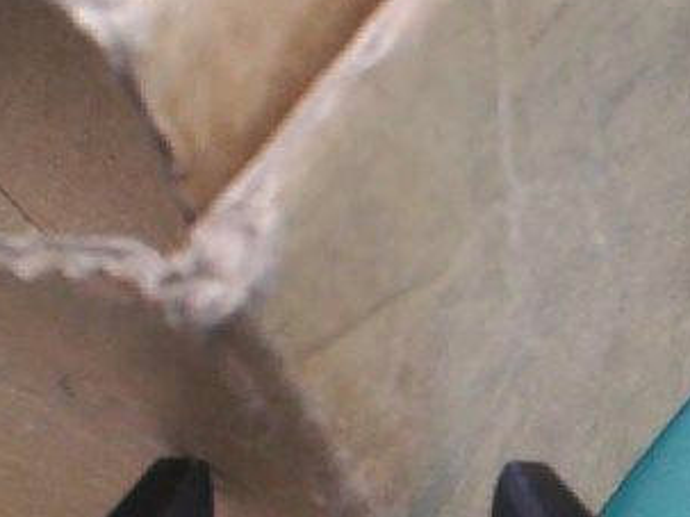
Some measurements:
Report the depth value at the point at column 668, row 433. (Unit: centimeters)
~24.3 centimeters.
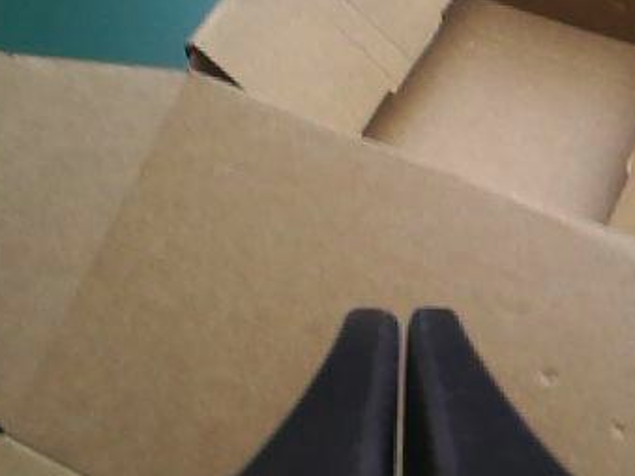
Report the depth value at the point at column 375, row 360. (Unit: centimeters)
~10.4 centimeters.
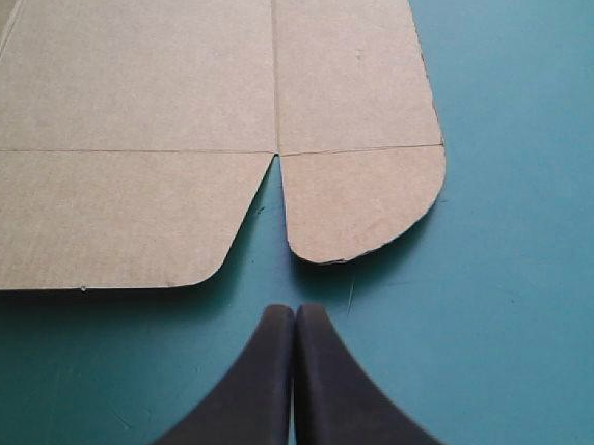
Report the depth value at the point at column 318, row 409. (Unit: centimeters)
~7.8 centimeters.
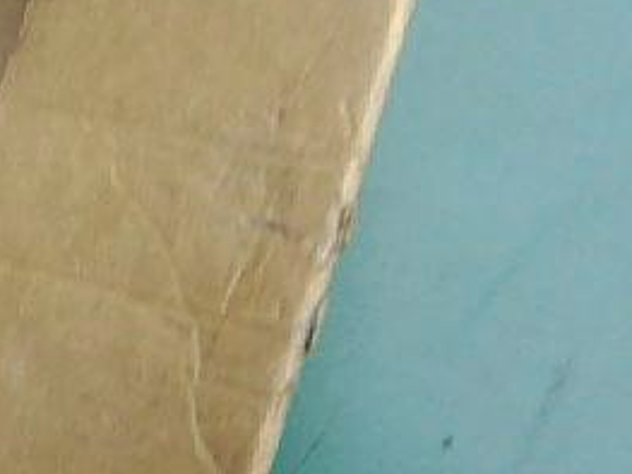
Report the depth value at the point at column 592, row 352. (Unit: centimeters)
~34.3 centimeters.
